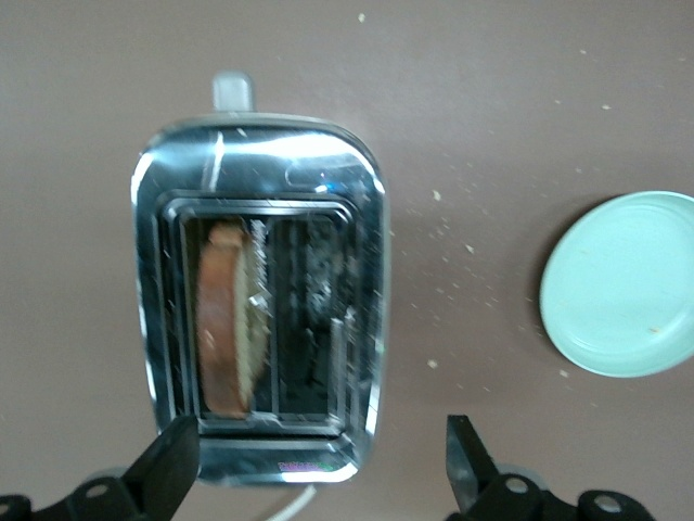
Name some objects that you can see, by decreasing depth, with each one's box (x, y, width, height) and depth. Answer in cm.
1. mint green plate: [540, 191, 154, 187]; 44.3 cm
2. silver metal toaster: [131, 72, 258, 413]; 24.5 cm
3. bread slice: [196, 223, 72, 195]; 21.3 cm

